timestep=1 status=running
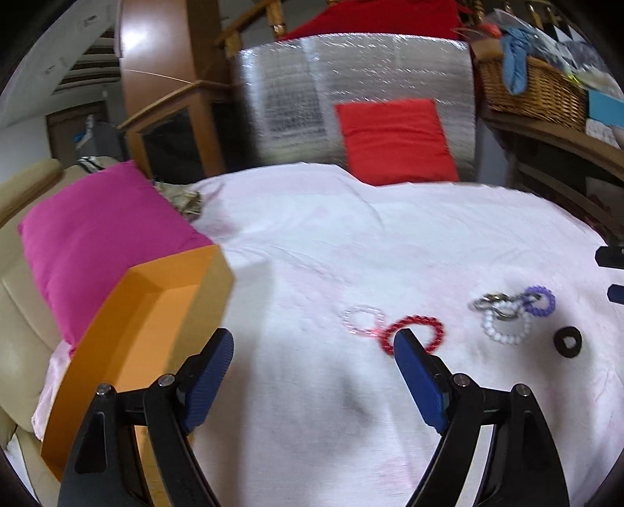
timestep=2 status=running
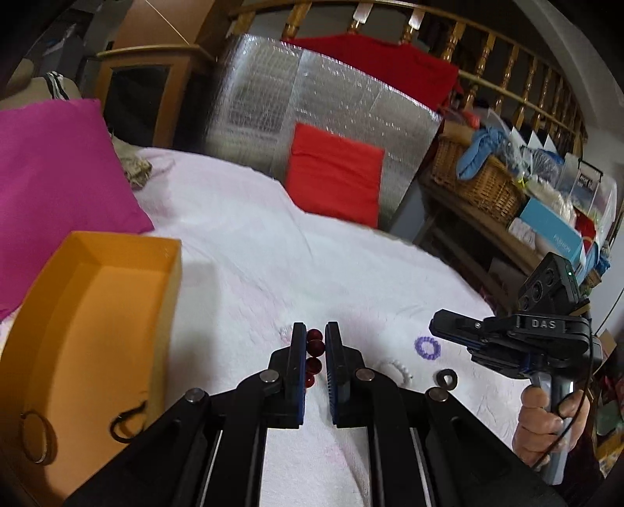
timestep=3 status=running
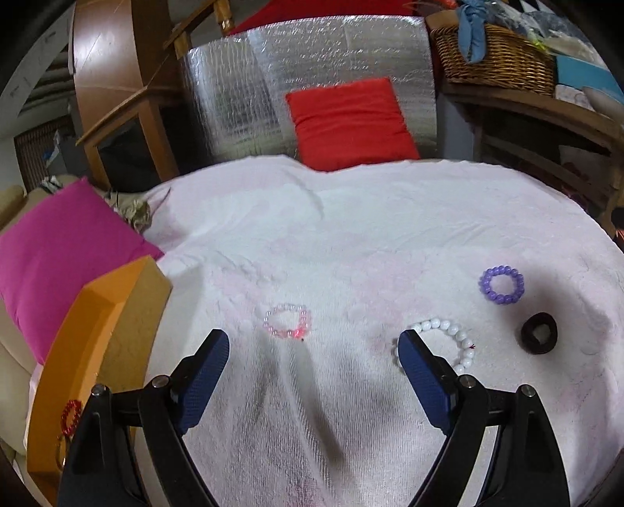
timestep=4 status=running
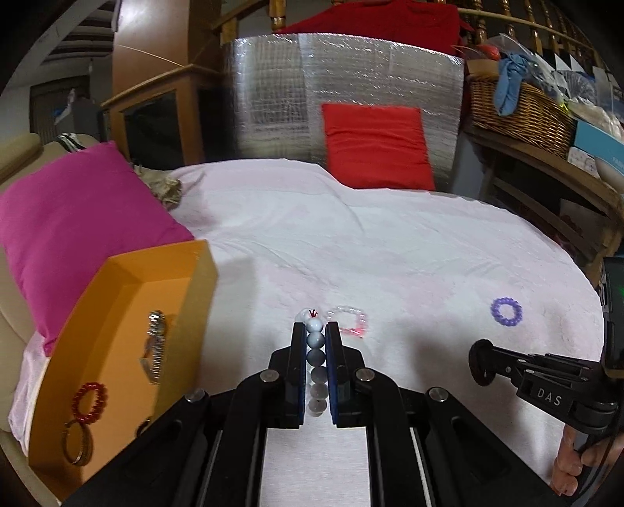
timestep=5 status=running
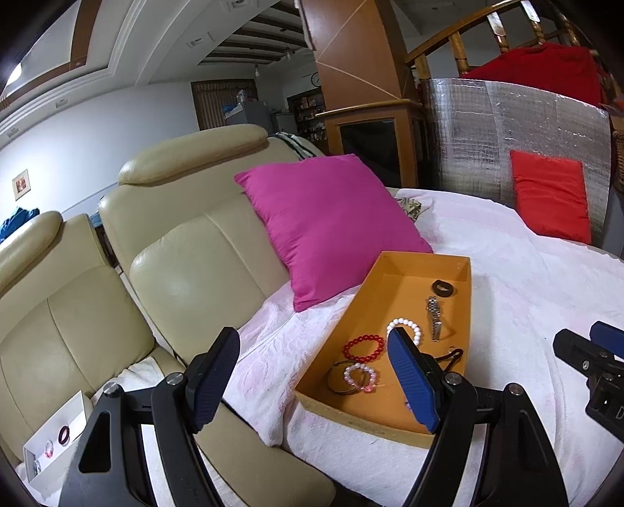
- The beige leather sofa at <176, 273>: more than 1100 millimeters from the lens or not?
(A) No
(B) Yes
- (A) No
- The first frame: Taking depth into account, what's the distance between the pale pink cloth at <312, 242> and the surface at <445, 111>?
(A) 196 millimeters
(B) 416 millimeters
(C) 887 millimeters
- (C) 887 millimeters
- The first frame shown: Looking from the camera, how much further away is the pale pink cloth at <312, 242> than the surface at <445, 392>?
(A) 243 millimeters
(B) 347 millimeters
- (B) 347 millimeters
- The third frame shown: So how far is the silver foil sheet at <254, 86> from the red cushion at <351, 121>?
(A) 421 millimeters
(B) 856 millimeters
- (A) 421 millimeters
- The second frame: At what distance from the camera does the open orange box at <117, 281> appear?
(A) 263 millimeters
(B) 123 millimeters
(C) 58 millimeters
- (A) 263 millimeters
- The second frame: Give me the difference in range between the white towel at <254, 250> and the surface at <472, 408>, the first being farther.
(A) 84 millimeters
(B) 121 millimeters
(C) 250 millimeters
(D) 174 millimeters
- (D) 174 millimeters
